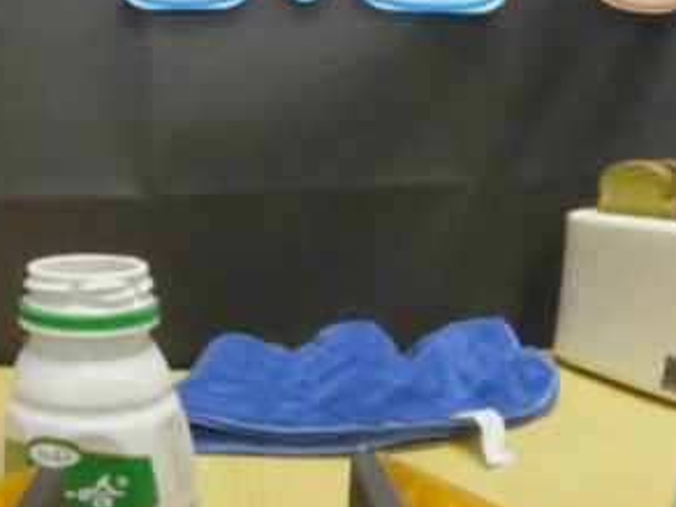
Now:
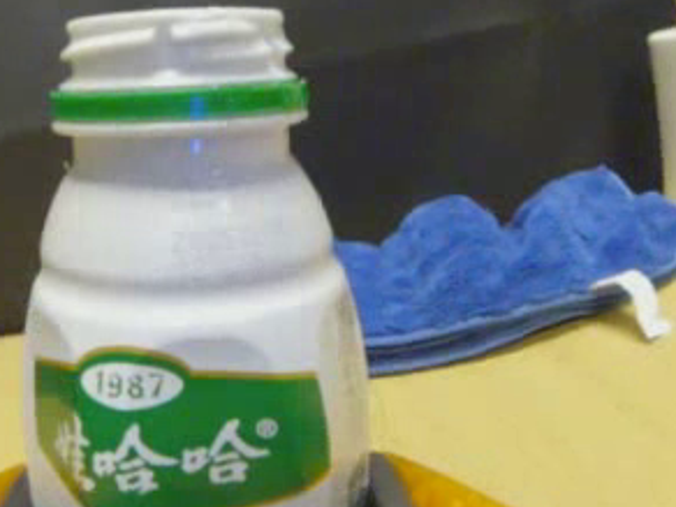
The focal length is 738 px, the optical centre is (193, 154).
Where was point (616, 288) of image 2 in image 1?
[473, 421]
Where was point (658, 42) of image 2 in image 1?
[575, 220]
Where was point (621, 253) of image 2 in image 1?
[489, 393]
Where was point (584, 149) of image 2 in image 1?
[491, 298]
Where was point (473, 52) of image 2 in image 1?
[410, 197]
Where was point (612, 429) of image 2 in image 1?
out of view
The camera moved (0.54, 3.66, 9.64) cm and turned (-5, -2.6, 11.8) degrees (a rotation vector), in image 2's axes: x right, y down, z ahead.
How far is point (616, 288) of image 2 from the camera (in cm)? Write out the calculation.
Match in image 1: (473, 421)
Lens distortion: too large to triangulate
Depth ≈ 37.2 cm
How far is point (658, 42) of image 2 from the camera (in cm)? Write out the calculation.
Match in image 1: (575, 220)
Lens distortion: too large to triangulate
Depth ≈ 52.4 cm
